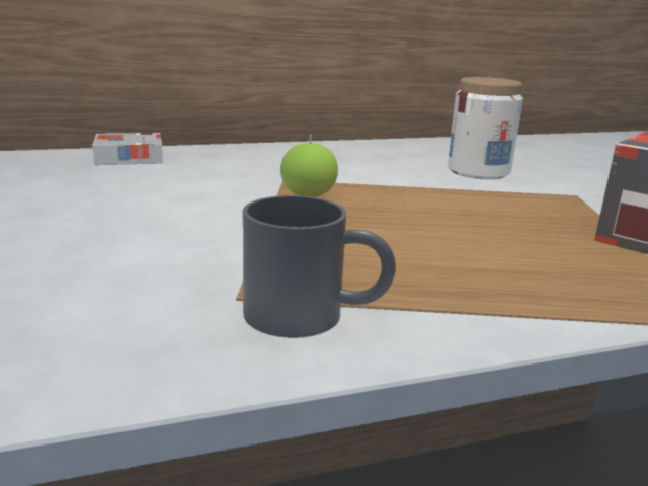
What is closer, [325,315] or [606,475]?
[325,315]

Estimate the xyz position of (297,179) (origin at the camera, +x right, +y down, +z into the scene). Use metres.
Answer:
(-0.030, -0.071, 0.683)

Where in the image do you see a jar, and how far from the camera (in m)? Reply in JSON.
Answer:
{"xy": [485, 128], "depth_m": 0.800}

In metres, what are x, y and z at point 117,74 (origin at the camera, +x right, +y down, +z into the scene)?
(-0.316, -0.259, 0.934)

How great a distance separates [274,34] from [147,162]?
1.051 ft

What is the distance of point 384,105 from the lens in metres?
1.096

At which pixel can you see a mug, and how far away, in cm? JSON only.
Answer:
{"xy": [302, 265], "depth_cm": 39.7}

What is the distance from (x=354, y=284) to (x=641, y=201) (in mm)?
295

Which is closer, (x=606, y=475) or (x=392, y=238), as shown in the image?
(x=392, y=238)

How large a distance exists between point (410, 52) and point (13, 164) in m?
0.666

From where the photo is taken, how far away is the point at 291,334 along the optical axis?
0.415m

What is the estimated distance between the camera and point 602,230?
2.007 ft

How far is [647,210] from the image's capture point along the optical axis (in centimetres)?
58.0

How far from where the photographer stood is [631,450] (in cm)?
149.3

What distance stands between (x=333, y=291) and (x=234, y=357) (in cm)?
8.1

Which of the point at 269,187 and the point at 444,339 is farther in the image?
the point at 269,187

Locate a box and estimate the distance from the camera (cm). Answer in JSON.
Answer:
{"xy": [128, 149], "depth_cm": 81.8}

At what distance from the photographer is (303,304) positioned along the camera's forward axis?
16.04 inches

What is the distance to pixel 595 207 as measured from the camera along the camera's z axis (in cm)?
73.5

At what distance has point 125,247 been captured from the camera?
556mm
